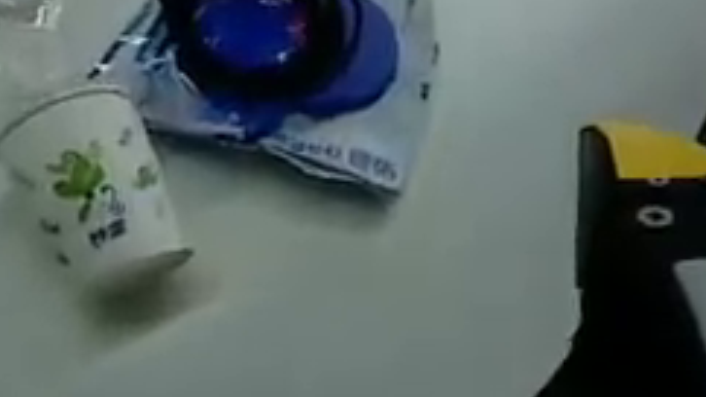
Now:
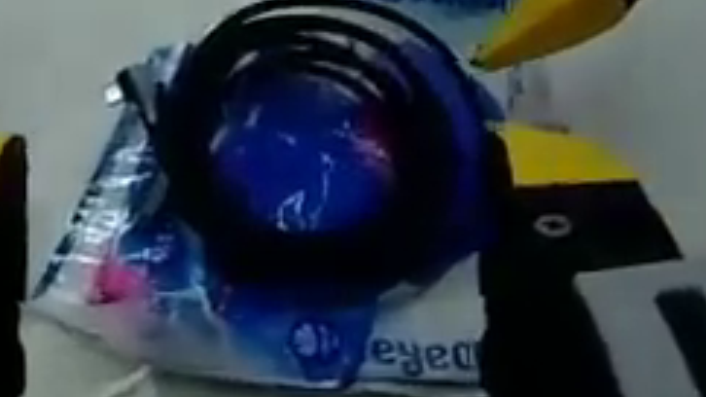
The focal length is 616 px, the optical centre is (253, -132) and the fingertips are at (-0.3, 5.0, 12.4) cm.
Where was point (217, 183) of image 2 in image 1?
[196, 33]
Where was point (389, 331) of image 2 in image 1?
[290, 133]
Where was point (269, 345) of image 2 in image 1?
[213, 118]
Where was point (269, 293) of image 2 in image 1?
[218, 94]
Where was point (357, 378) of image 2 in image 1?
[260, 142]
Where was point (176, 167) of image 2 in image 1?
[174, 23]
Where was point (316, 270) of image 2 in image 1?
[248, 87]
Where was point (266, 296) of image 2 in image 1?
[216, 95]
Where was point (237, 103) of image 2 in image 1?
out of view
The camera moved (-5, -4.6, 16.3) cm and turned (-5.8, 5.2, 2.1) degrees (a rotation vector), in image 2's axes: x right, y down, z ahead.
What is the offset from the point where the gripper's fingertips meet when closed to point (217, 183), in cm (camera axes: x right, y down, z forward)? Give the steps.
Match in image 1: (196, 33)
Lens distortion: too large to triangulate
Estimated depth: about 19.0 cm
Right of the camera: about -1.2 cm
Down from the camera: about 10.7 cm
Offset = (right, down, depth) - fingertips = (-1.2, 10.7, 19.0) - (-0.3, 5.0, 12.4) = (-0.9, 5.7, 6.6) cm
Between the fingers? no
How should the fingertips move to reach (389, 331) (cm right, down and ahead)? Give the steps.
Match in image 1: (290, 133)
Lens distortion: too large to triangulate
Estimated depth: about 16.0 cm
Right of the camera: about 4.6 cm
Down from the camera: about 15.5 cm
Offset = (right, down, depth) - fingertips = (4.6, 15.5, 16.0) - (-0.3, 5.0, 12.4) = (4.9, 10.5, 3.6) cm
Between the fingers? no
